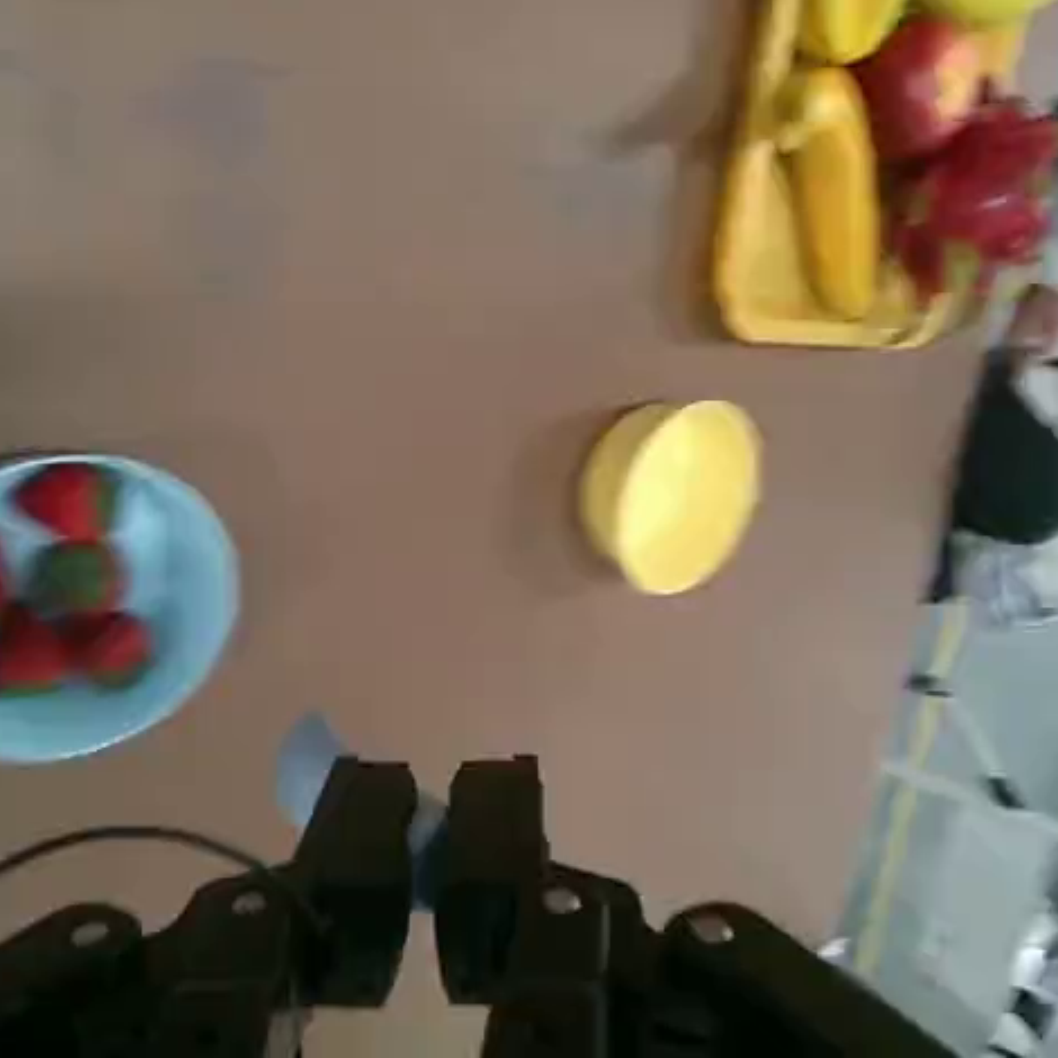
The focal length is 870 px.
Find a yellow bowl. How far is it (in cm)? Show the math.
Location: (671, 496)
Opposite edges: (669, 401), (669, 595)
Span in pixels = 595 - 401 = 194 px
Actual span ~ 11.8 cm
Distance = focal length * actual span / span in pixels = 870 * 11.8 / 194 = 52.9 cm
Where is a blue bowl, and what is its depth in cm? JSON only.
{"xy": [55, 602], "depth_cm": 33.2}
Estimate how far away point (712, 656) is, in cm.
66.5
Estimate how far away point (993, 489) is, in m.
0.814
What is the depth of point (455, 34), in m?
0.387
